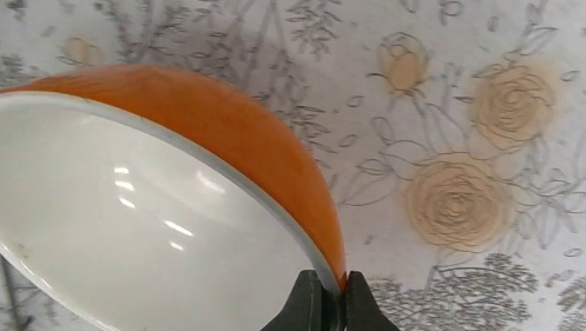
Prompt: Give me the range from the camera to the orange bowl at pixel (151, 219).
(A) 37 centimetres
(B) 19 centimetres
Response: (B) 19 centimetres

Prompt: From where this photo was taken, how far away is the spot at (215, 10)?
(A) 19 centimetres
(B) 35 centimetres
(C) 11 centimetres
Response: (A) 19 centimetres

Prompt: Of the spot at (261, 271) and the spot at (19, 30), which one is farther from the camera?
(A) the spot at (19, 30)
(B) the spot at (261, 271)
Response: (A) the spot at (19, 30)

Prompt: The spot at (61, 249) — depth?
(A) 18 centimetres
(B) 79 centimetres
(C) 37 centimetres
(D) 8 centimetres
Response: (A) 18 centimetres

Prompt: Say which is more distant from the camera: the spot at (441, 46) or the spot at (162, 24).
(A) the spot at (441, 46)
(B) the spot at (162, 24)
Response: (B) the spot at (162, 24)

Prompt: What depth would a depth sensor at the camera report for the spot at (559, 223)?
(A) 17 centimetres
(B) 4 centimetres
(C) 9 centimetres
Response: (A) 17 centimetres

